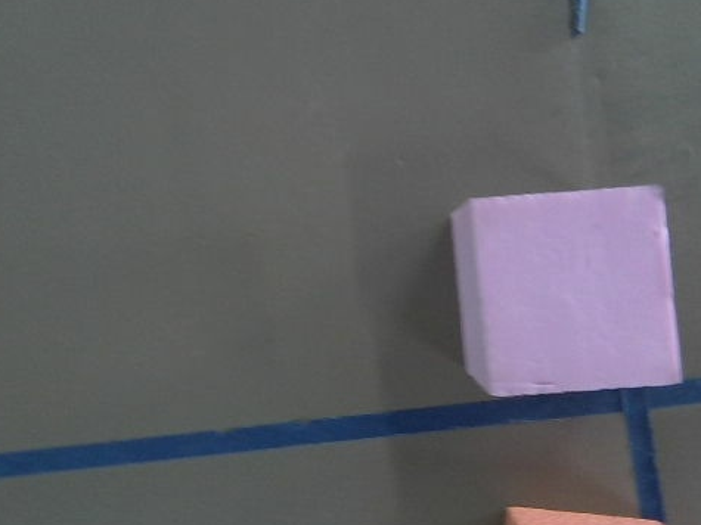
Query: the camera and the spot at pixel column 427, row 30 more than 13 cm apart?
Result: yes
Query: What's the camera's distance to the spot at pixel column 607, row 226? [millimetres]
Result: 213 mm
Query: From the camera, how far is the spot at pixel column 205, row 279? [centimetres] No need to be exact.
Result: 28 cm
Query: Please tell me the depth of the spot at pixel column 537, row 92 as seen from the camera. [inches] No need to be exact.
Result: 11 in
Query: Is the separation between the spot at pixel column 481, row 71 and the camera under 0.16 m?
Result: no
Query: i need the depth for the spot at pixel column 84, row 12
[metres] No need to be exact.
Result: 0.28 m
